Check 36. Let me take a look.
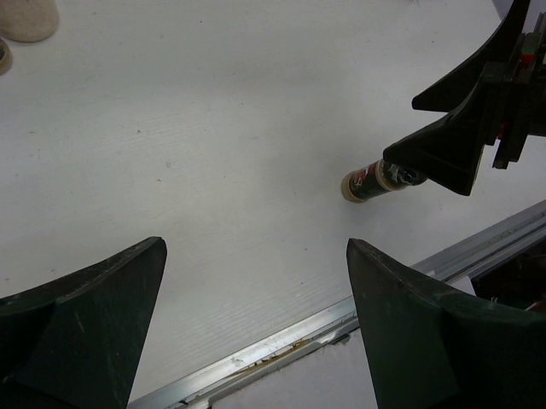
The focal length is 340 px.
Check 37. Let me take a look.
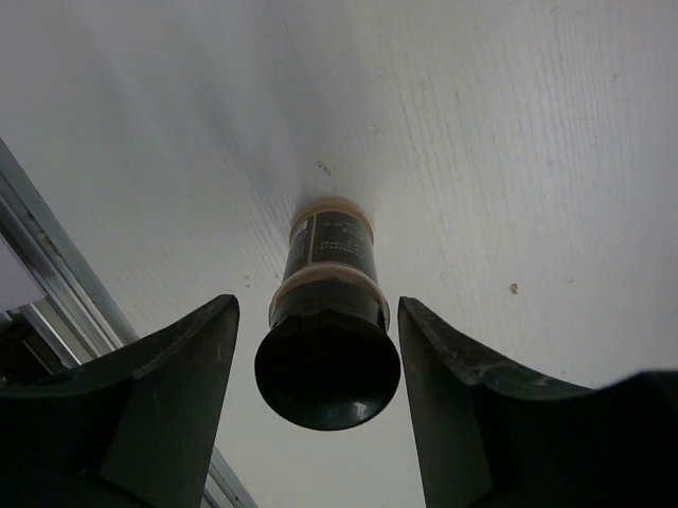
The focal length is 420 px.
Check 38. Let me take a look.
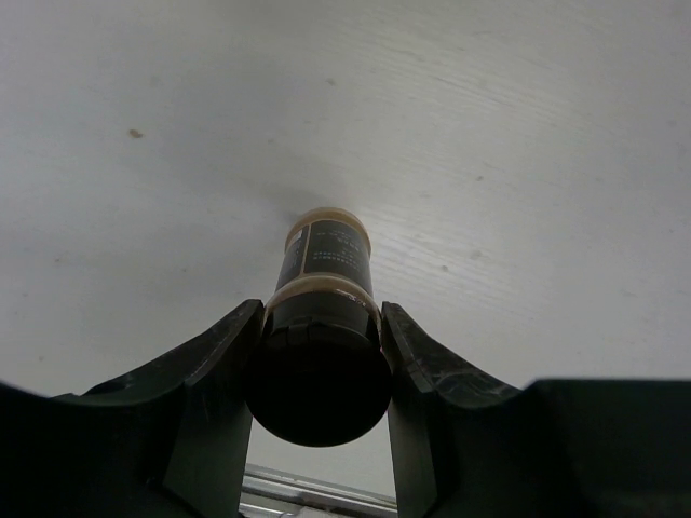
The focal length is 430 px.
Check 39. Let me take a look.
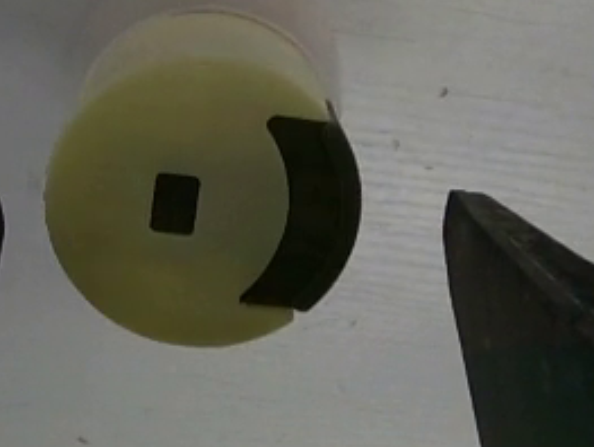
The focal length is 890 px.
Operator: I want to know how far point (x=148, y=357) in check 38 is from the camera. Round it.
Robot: Point (x=148, y=357) in check 38 sits about 27 centimeters away.
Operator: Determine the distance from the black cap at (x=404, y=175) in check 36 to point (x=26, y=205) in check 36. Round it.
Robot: Approximately 35 centimeters.
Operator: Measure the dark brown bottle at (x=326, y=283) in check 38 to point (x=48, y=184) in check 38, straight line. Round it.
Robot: That's roughly 19 centimeters.
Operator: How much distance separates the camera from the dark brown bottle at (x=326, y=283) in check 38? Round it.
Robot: The dark brown bottle at (x=326, y=283) in check 38 sits about 13 centimeters away.
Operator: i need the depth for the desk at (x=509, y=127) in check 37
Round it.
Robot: About 18 centimeters from the camera.
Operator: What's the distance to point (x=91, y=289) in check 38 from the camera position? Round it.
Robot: Roughly 25 centimeters.
